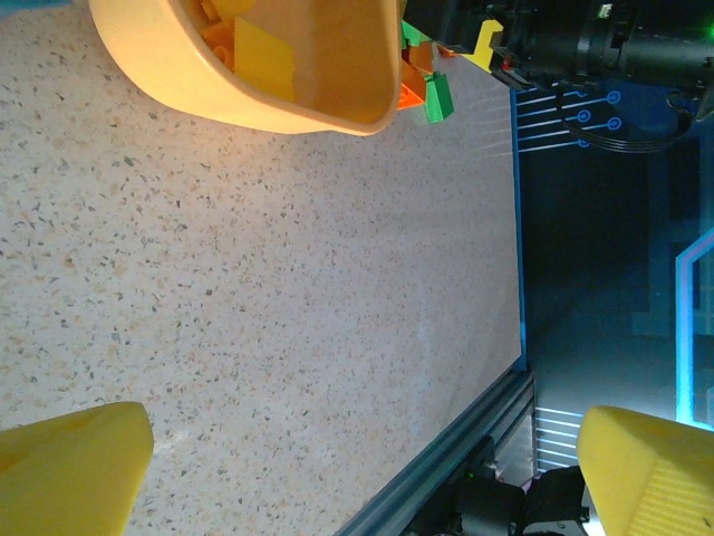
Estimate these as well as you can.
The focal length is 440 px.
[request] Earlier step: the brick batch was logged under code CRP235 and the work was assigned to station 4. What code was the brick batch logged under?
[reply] The brick batch was logged under code CRP235.
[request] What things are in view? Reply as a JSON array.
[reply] ["orange tub", "yellow and orange bricks", "green bricks", "speckled tabletop", "yellow gripper fingers", "black robot arm", "metal rail", "cables"]
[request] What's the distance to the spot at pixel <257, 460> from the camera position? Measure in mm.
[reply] roughly 254 millimeters
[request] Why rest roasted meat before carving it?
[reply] Resting lets the meat hold on to more of its juices when it is cut.
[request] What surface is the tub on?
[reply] A pale speckled tabletop
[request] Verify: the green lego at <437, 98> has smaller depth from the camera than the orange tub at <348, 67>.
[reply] no
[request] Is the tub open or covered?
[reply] Open
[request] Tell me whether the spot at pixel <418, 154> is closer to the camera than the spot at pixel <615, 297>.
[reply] yes
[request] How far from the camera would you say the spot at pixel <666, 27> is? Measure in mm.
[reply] roughly 218 millimeters
